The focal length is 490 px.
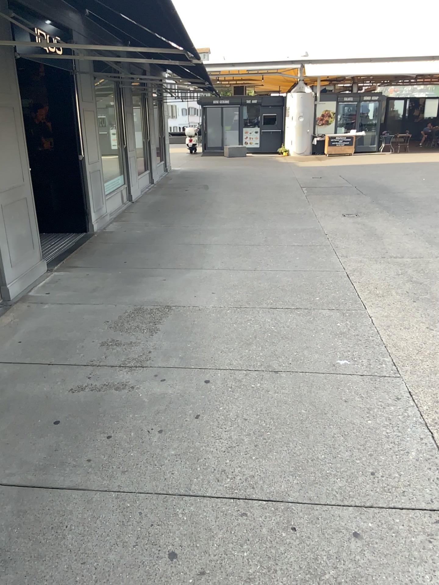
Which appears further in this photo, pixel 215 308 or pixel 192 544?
pixel 215 308

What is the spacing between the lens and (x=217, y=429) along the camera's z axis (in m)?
2.58

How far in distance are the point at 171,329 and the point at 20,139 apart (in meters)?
2.48

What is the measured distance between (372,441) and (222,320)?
1785 millimetres

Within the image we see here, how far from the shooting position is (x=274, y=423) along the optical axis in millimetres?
2643

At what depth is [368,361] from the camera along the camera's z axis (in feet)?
10.9

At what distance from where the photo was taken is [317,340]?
363cm

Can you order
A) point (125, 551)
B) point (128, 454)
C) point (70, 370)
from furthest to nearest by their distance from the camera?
point (70, 370) > point (128, 454) > point (125, 551)

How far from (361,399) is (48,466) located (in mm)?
1736

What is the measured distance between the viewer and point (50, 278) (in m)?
4.96

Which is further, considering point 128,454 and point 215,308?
point 215,308

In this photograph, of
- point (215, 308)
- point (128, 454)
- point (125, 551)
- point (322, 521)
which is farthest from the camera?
point (215, 308)

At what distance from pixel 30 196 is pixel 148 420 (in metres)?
3.09

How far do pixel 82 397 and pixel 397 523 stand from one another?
71.4 inches

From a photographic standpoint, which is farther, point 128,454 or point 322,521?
point 128,454

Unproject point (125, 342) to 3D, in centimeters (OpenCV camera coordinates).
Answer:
(-69, 42, 363)

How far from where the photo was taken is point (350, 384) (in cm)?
303

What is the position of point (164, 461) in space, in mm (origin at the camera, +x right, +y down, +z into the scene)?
(-257, 838, 2328)

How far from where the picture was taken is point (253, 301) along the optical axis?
4.36m

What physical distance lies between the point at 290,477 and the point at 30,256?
3.52m

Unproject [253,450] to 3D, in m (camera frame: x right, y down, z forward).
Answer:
(0.17, 0.81, 2.42)

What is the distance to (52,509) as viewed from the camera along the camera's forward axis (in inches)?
80.5

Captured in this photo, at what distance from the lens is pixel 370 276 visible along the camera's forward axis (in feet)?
16.3
